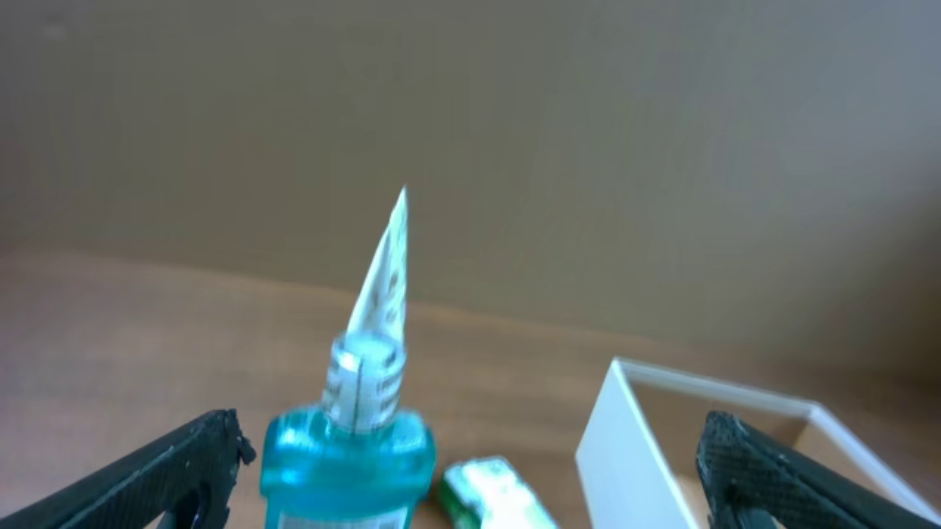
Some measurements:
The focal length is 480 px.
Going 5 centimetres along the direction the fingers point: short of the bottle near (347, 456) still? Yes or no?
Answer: yes
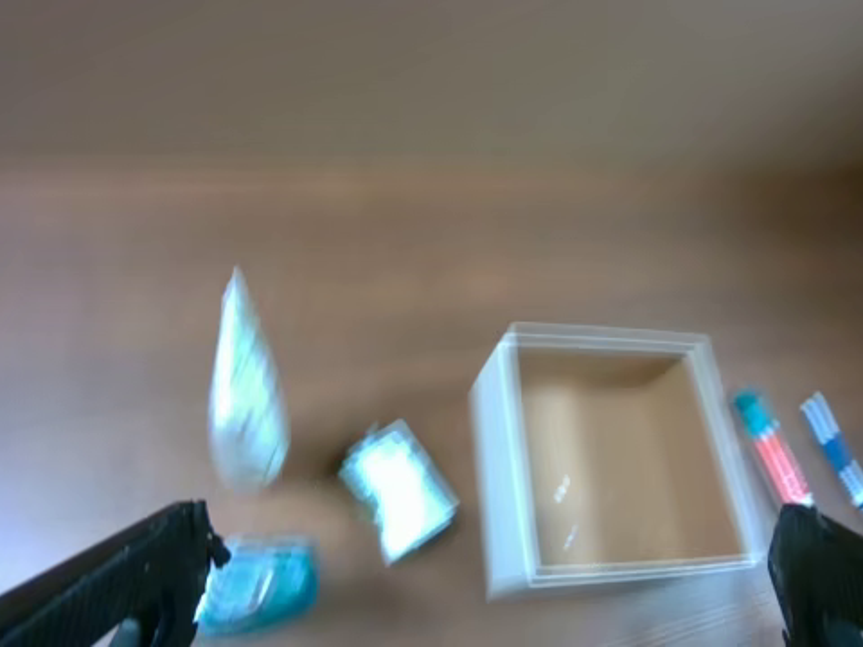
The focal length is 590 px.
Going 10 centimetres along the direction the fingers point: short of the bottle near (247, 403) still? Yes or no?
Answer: yes
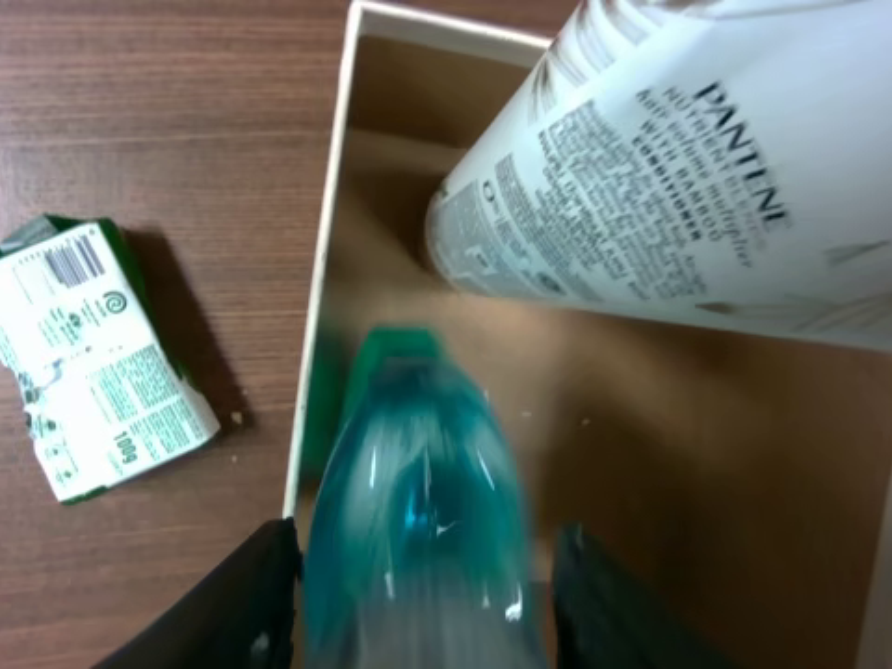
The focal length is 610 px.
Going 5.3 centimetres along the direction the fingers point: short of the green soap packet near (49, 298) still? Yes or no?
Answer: yes
